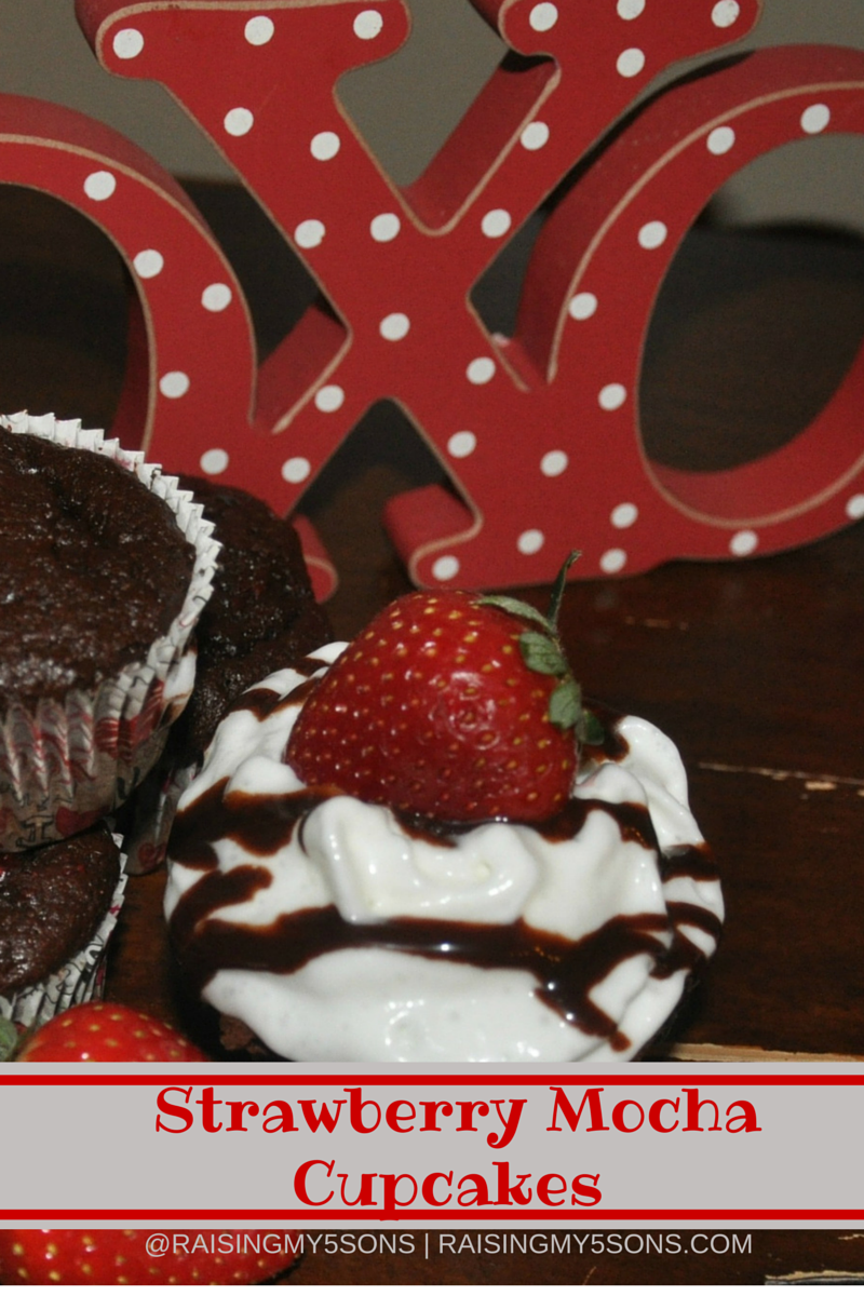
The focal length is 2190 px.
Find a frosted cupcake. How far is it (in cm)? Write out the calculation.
Location: (442, 854)
Opposite edges: (174, 831), (718, 881)
Size in pixels = sqrt((718 - 174)^2 + (881 - 831)^2) = 546 px
Real size: about 6.8 cm
Depth = focal length * real size / size in pixels = 2190 * 6.8 / 546 = 27.3 cm
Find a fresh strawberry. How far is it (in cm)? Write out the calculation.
Location: (448, 711)
Opposite edges: (293, 733), (578, 692)
Size in pixels = sqrt((578 - 293)^2 + (733 - 692)^2) = 288 px
Real size: about 3.6 cm
Depth = focal length * real size / size in pixels = 2190 * 3.6 / 288 = 27.4 cm
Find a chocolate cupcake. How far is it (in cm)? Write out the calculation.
Location: (231, 643)
Opposite edges: (149, 868), (273, 514)
Size in pixels = sqrt((273 - 149)^2 + (868 - 514)^2) = 375 px
Real size: about 5.6 cm
Depth = focal length * real size / size in pixels = 2190 * 5.6 / 375 = 32.7 cm
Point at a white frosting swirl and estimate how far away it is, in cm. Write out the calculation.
Location: (457, 893)
Opposite edges: (170, 889), (718, 925)
Size in pixels = sqrt((718 - 170)^2 + (925 - 889)^2) = 549 px
Real size: about 6.8 cm
Depth = focal length * real size / size in pixels = 2190 * 6.8 / 549 = 27.1 cm
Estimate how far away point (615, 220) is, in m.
0.36
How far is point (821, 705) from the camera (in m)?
0.37
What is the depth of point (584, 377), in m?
0.37
